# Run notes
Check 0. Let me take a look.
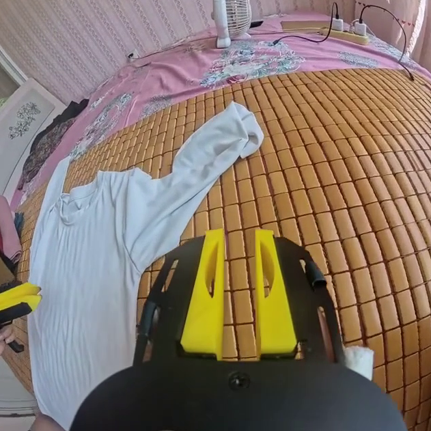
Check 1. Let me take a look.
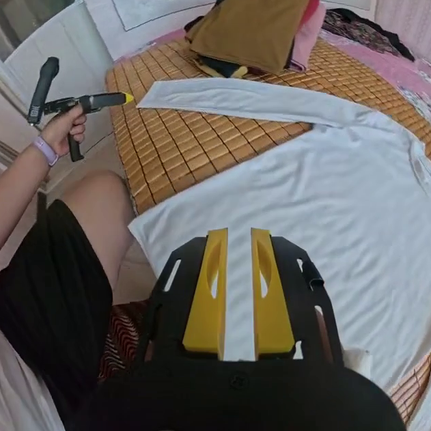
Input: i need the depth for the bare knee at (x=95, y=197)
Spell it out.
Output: thirty-two centimetres
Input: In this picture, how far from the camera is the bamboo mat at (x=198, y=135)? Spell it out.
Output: thirty-seven centimetres
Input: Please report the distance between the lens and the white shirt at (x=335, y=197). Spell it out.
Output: twenty-eight centimetres
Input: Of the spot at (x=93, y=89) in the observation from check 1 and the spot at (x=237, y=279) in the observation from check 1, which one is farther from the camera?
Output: the spot at (x=93, y=89) in the observation from check 1
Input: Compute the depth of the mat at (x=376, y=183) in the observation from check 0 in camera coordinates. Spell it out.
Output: twenty centimetres
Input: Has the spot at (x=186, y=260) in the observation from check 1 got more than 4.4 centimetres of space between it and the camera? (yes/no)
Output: yes
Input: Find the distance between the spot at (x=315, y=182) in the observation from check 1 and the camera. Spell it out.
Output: twenty-nine centimetres
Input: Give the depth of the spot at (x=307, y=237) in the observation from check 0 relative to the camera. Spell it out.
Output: twenty-one centimetres
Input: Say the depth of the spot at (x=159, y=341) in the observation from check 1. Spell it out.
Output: six centimetres
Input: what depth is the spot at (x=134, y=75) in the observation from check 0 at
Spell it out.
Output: eighty-six centimetres
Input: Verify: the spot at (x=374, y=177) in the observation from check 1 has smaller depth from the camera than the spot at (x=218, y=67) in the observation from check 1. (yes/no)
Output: yes
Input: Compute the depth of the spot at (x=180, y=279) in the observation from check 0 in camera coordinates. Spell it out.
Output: eight centimetres
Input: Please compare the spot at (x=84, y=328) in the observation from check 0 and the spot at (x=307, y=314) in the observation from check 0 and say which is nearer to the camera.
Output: the spot at (x=307, y=314) in the observation from check 0
